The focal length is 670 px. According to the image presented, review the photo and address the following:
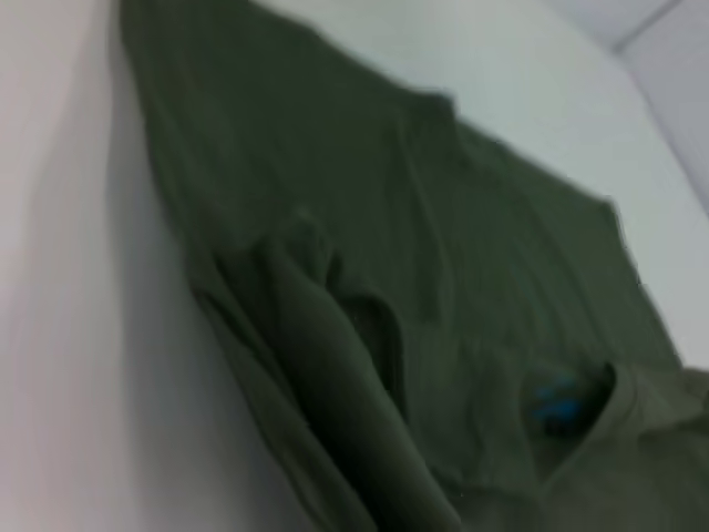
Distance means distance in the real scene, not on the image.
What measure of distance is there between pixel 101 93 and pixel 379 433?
201 mm

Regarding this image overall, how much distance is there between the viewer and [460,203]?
1.583 feet

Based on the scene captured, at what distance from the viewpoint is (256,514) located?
25.0 centimetres

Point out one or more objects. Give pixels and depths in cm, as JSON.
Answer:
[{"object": "dark neck label", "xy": [565, 402], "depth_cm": 43.0}]

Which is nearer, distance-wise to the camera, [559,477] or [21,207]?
[21,207]

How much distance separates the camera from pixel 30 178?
0.266 m

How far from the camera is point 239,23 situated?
420 mm

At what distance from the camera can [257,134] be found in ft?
1.224

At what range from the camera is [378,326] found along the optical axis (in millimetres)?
350

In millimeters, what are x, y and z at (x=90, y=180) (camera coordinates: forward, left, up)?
(285, 108, 38)

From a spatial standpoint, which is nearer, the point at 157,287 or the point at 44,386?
the point at 44,386

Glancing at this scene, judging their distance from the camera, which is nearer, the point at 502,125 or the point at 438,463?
the point at 438,463

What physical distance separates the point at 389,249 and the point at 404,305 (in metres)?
0.038

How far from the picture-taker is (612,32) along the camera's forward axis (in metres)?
1.020

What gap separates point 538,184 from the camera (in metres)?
0.595

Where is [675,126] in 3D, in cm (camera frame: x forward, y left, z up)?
(97.9, -47.1, 20.6)

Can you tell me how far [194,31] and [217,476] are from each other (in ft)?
0.836

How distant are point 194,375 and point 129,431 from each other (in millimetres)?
36
